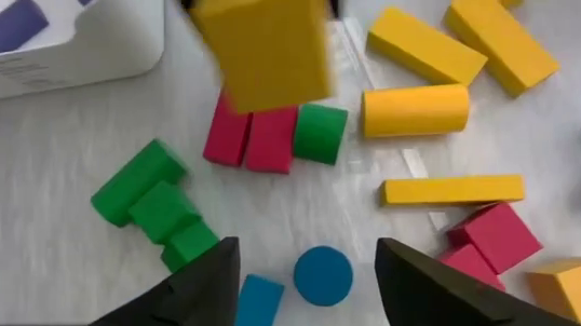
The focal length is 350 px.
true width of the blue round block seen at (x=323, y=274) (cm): 2.8
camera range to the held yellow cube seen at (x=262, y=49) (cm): 8.9
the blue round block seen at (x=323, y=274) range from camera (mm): 172
